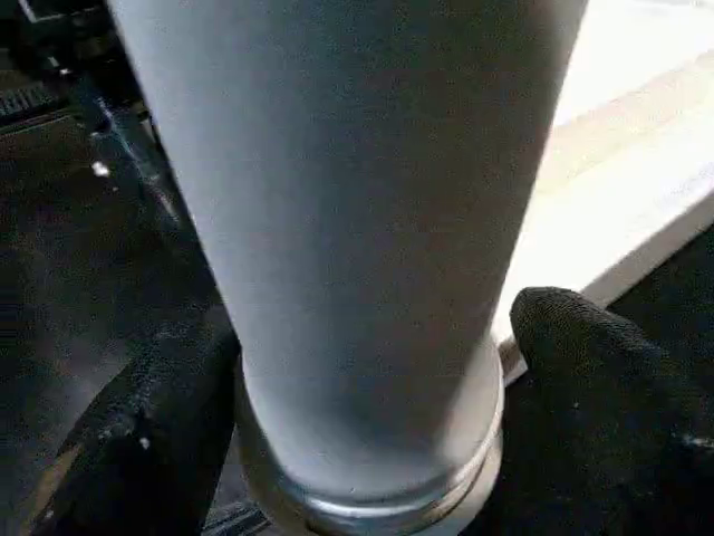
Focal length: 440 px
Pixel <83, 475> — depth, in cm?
It's 5.4 cm away.

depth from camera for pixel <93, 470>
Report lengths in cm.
I'd estimate 5.5 cm.

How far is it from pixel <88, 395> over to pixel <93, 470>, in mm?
I'd say 99 mm.

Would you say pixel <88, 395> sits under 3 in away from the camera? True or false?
False

